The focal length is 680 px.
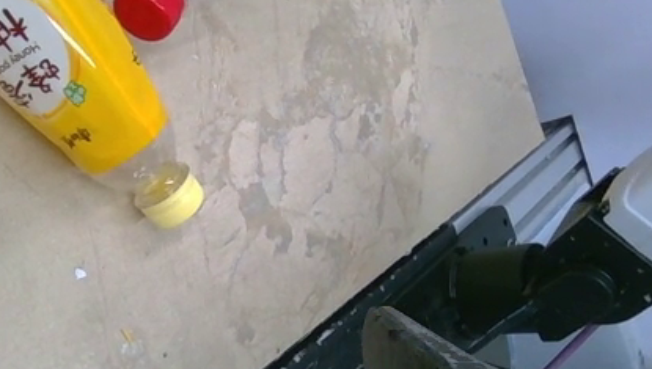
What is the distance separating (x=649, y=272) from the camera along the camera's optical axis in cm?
42.1

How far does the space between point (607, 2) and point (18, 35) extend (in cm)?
59.4

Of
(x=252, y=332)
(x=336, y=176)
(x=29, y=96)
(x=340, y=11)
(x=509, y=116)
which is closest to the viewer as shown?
(x=29, y=96)

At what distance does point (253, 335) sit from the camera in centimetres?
37.8

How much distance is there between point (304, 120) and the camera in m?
0.443

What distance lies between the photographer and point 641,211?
1.371ft

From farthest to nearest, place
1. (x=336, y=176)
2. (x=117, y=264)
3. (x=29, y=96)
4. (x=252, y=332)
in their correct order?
(x=336, y=176) → (x=252, y=332) → (x=117, y=264) → (x=29, y=96)

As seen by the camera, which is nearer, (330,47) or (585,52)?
(330,47)

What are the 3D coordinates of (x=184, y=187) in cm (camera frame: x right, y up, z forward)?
(-6.7, -0.1, 31.1)

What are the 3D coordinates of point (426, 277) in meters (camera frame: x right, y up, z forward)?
(0.068, -0.066, 0.496)

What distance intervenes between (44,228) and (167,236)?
7.0 cm

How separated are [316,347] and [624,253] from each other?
18.5 cm

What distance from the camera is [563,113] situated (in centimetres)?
75.7

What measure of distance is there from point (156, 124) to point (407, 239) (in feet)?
0.868

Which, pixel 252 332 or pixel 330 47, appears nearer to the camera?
pixel 252 332

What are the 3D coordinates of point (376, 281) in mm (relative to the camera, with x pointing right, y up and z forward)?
(32, -67, 477)

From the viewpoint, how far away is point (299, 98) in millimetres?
443

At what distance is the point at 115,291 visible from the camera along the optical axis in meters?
0.314

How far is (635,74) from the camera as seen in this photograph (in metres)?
0.705

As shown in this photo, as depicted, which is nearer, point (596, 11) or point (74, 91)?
point (74, 91)

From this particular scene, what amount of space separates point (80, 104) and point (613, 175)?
33.5cm

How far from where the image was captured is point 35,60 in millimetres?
248

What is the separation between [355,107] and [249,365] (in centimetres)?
20.2
